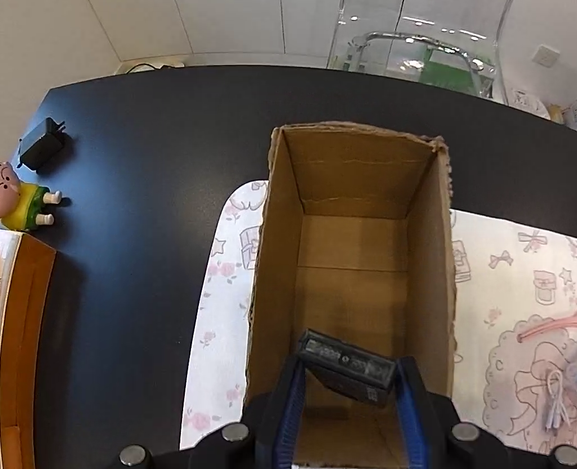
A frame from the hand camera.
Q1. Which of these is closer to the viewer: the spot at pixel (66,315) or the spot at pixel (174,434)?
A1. spot at pixel (174,434)

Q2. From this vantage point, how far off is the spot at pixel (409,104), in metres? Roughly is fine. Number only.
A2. 0.37

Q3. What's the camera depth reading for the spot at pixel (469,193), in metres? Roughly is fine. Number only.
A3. 0.33

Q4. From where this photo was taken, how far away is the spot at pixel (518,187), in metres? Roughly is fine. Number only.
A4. 0.32

